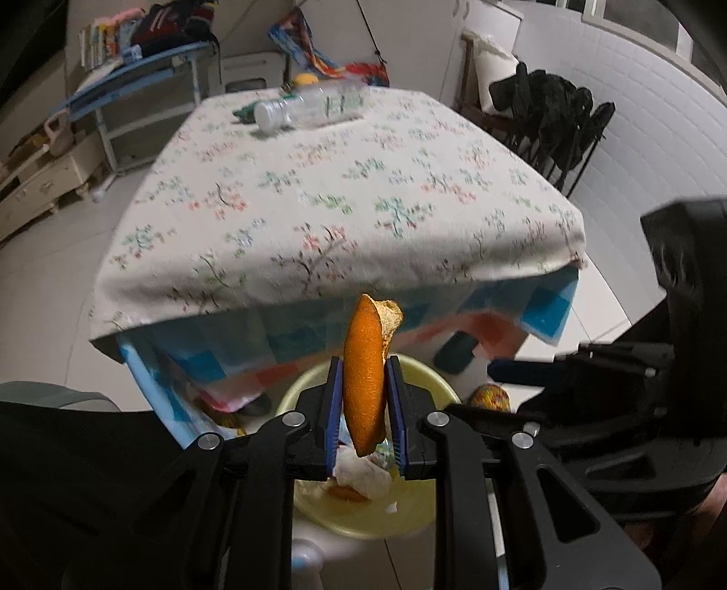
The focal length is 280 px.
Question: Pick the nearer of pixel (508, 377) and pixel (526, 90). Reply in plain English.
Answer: Pixel (508, 377) and pixel (526, 90) differ in depth, and the closer of them is pixel (508, 377).

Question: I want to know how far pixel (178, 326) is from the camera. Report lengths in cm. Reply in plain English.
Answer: The estimated depth of pixel (178, 326) from the camera is 18.5 centimeters.

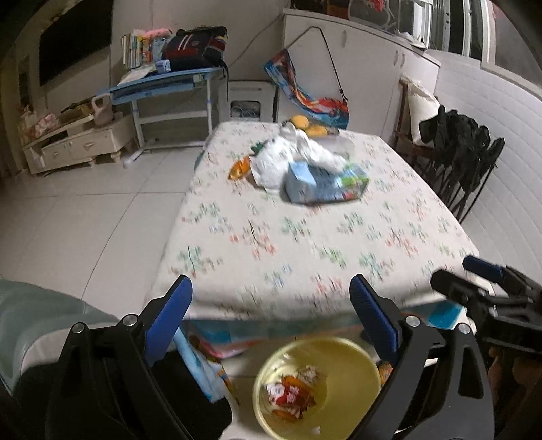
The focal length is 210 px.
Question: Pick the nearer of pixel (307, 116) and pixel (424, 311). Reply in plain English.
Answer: Pixel (307, 116) and pixel (424, 311) differ in depth, and the closer of them is pixel (424, 311).

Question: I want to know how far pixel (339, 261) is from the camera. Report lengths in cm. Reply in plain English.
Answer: The estimated depth of pixel (339, 261) from the camera is 22.0 centimeters.

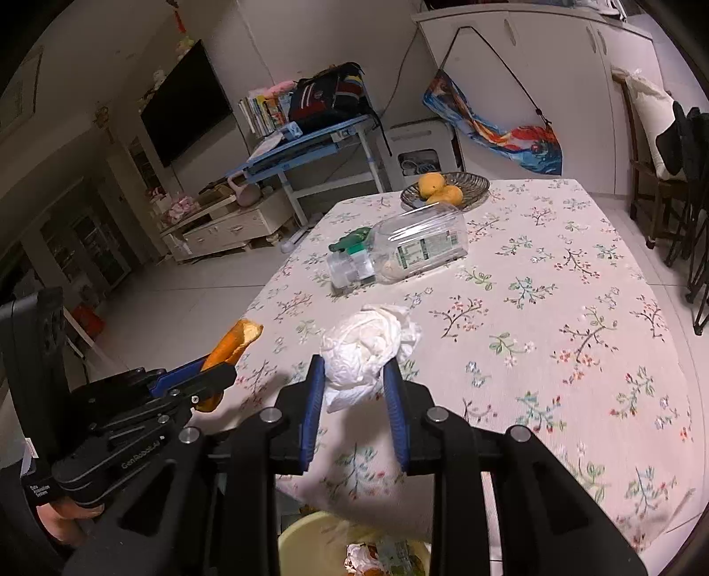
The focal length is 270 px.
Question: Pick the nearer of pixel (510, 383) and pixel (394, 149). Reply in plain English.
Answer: Pixel (510, 383) and pixel (394, 149) differ in depth, and the closer of them is pixel (510, 383).

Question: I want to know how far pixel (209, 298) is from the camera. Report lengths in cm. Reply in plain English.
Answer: The estimated depth of pixel (209, 298) from the camera is 153.7 centimeters.

